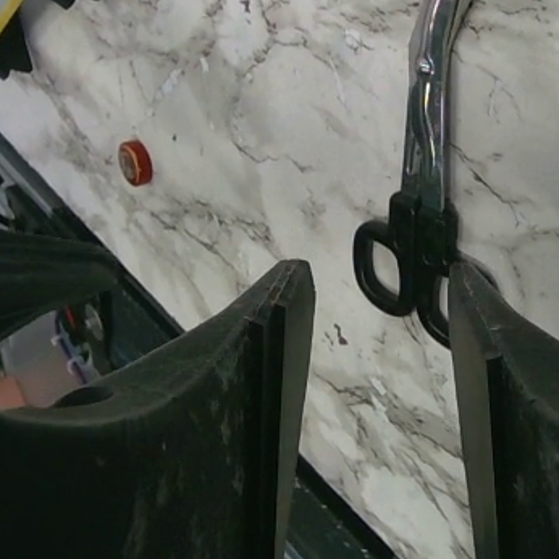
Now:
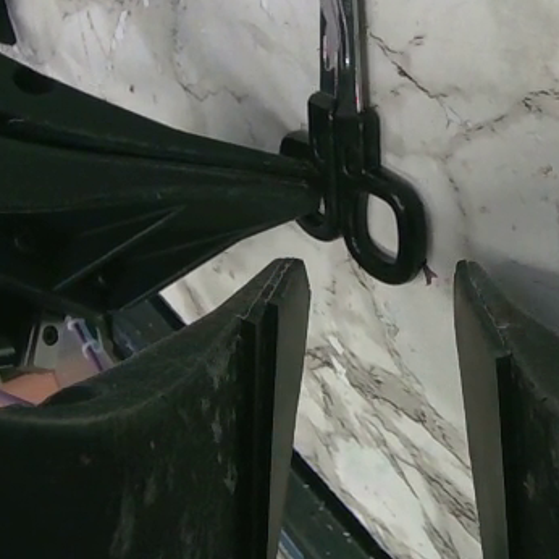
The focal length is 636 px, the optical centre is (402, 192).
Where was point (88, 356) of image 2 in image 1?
[72, 371]
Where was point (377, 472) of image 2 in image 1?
[407, 497]
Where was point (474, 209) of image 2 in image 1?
[533, 293]
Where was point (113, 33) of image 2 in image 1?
[160, 85]
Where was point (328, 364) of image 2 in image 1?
[368, 402]
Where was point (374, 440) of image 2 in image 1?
[408, 469]
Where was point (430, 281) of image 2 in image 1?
hidden
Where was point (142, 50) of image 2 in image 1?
[194, 107]
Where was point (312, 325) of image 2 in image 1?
[355, 368]
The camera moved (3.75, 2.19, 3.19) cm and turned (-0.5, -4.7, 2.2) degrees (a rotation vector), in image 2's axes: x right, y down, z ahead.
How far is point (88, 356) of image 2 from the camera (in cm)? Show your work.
Same point in image 1: (72, 371)
Lens distortion: small
Without the rotation = (72, 371) rotated by (0.5, 4.7, -2.2) degrees = (143, 370)
Shift in x = 143 - 88 = 55 px
Pixels from centre = 143 - 402 = -259 px
Depth = (focal length * move right - pixels from centre * move ahead) / shift = (636 * 3.75 - (-259) * 3.19) / 55 = (2385 - (-826.21)) / 55 = 3211.21 / 55 = 58.4 cm
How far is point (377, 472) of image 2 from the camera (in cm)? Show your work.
Same point in image 1: (407, 497)
Lens distortion: small
Without the rotation = (407, 497) rotated by (0.5, 4.7, -2.2) degrees = (471, 490)
Shift in x = 471 - 377 = 94 px
Pixels from centre = 471 - 402 = 69 px
Depth = (focal length * move right - pixels from centre * move ahead) / shift = (636 * 3.75 - 69 * 3.19) / 94 = (2385 - 220.11) / 94 = 2164.89 / 94 = 23.0 cm
